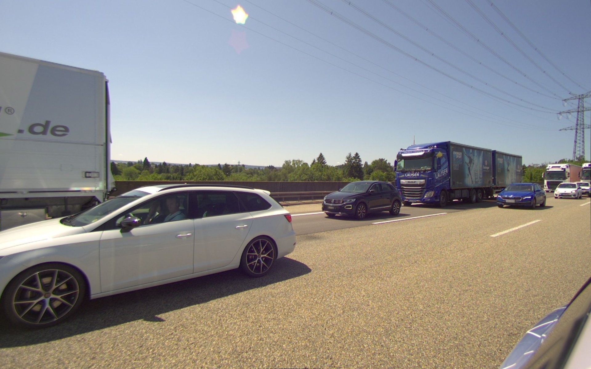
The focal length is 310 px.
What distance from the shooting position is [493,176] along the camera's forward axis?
930 inches

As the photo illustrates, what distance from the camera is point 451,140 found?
19001 millimetres

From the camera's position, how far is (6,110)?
547cm

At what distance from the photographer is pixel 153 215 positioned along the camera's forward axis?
492 centimetres

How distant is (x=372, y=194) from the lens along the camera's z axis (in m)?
12.8

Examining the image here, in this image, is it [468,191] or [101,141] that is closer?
[101,141]

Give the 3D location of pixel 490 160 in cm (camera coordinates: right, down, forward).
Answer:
(1509, -148, 2321)

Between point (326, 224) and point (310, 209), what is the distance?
216 inches

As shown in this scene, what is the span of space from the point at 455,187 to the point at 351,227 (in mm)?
12438

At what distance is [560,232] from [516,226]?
125cm

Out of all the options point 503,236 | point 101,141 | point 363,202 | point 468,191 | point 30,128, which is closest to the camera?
point 30,128

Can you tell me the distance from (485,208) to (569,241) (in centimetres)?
1012

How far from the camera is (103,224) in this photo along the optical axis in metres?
3.54

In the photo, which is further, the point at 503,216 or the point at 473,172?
the point at 473,172

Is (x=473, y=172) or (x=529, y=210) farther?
(x=473, y=172)

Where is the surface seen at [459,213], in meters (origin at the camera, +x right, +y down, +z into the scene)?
(7.98, 1.47, 14.50)

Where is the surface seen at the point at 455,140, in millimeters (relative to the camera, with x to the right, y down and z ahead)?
(10179, -2424, 18955)

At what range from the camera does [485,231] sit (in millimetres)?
9176

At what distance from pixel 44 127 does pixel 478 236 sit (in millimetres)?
10420

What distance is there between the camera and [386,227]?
10080 millimetres

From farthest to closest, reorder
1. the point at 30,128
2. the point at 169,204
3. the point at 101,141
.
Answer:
the point at 101,141
the point at 30,128
the point at 169,204

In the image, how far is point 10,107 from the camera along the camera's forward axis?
5476 millimetres

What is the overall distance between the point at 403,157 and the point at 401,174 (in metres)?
1.19
